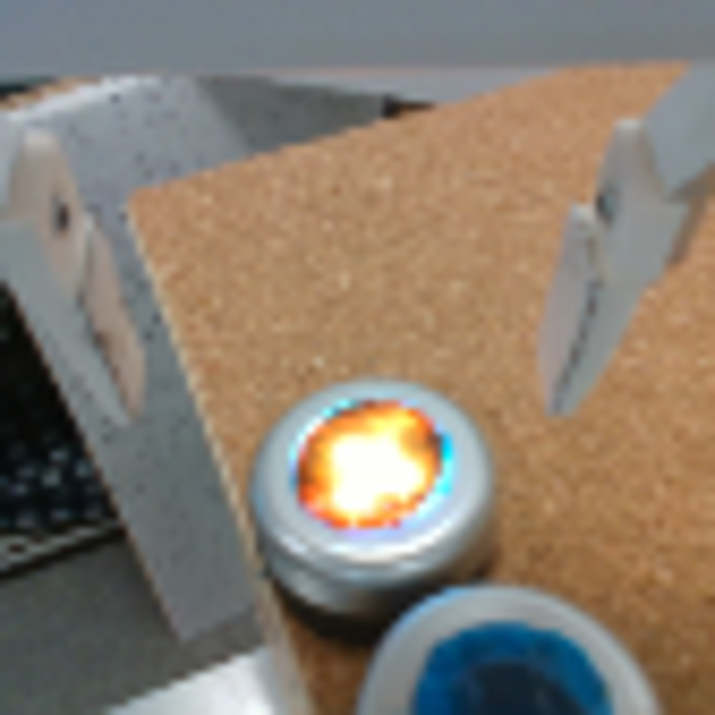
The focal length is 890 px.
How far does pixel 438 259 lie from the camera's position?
0.355m

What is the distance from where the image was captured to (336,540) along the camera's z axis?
0.227 m

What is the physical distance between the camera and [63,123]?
0.939m

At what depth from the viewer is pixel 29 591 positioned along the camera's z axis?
5.286 ft

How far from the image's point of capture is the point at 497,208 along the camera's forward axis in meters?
0.374

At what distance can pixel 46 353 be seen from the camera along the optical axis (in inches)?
42.53

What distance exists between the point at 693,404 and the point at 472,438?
0.303ft

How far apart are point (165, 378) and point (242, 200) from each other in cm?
82.3

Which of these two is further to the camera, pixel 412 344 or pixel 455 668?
pixel 412 344

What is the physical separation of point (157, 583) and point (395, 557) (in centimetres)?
128.7

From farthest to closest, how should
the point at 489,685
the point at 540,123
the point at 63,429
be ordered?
the point at 63,429 > the point at 540,123 > the point at 489,685

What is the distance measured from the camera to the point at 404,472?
0.773 ft

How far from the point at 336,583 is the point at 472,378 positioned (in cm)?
10.8

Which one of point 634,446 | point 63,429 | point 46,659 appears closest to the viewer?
point 634,446

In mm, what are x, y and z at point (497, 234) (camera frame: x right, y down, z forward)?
(53, -51, 363)

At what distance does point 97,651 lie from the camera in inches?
60.01

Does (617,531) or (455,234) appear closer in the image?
(617,531)

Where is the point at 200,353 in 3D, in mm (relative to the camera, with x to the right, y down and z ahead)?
(-61, -2, 330)

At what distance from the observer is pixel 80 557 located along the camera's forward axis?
165.1cm

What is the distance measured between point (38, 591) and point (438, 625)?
1.565 m

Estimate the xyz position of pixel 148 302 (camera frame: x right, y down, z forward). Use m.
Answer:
(-0.266, -0.070, 1.100)

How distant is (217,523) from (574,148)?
3.659 ft

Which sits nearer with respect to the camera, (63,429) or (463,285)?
(463,285)
